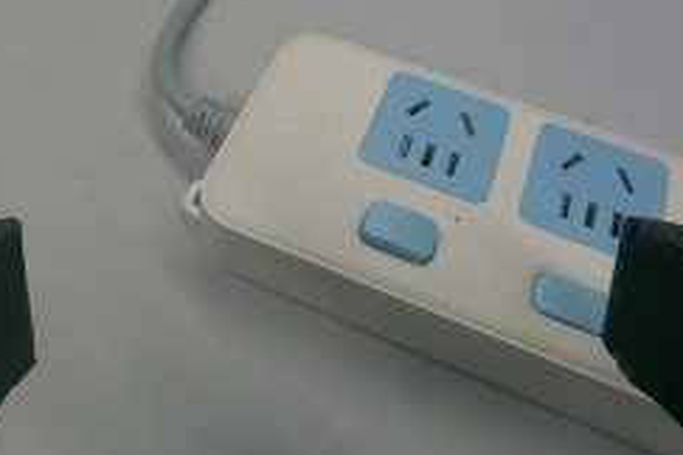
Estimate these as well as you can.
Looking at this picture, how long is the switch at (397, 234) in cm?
2
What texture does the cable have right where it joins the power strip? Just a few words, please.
Ribbed, with raised ridges
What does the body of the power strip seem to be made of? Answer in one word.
Plastic
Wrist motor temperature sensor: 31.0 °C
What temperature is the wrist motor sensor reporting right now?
The wrist motor temperature sensor is reporting 31.0 °C.
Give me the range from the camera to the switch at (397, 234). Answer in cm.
15
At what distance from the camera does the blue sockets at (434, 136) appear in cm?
16
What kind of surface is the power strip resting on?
It is resting on a plain, smooth grey surface.
